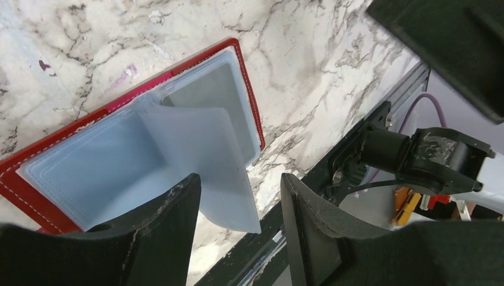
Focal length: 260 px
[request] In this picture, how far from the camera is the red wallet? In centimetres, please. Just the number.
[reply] 11.9
